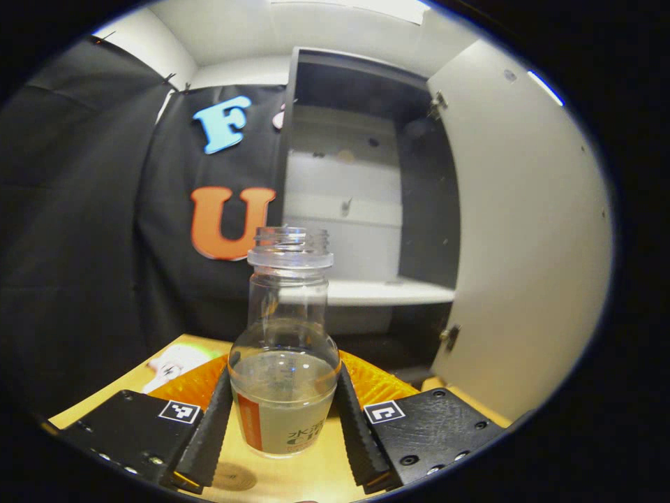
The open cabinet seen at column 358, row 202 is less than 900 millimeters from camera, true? Yep
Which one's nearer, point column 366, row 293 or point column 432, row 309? Point column 366, row 293
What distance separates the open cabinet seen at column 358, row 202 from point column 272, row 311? 539 millimeters
